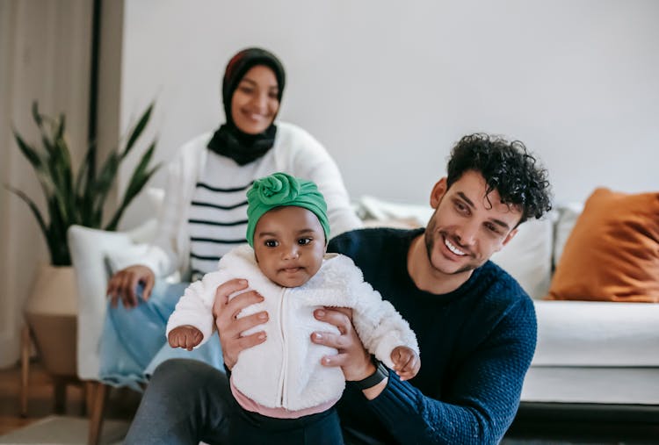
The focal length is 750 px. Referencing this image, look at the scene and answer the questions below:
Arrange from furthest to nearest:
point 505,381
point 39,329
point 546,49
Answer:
point 546,49, point 39,329, point 505,381

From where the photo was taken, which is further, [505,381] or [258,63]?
[258,63]

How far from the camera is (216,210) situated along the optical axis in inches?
96.5

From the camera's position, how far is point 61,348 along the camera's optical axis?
3.00 m

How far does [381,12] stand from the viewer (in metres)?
3.57

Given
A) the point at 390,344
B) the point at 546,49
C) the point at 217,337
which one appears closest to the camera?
the point at 390,344

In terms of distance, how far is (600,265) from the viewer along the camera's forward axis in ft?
8.80

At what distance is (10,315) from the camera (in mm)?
3895

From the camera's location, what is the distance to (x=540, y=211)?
4.75 ft

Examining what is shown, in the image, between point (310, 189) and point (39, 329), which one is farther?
point (39, 329)

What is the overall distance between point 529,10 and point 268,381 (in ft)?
9.42

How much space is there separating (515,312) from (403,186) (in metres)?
2.13

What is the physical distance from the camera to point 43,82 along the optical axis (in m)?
4.04

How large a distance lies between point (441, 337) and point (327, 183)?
38.2 inches

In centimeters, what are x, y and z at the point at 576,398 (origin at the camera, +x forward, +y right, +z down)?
(243, 80, 57)

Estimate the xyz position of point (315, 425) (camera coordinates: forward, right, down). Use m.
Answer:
(1.24, -0.02, 0.33)

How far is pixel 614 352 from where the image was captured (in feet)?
7.97

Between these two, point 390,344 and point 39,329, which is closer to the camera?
point 390,344

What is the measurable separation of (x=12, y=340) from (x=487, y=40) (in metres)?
2.83

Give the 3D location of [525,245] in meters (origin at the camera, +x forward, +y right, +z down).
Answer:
(3.11, 0.81, 0.09)

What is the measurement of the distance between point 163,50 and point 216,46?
25cm

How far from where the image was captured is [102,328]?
2523 mm

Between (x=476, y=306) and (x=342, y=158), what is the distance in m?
2.18
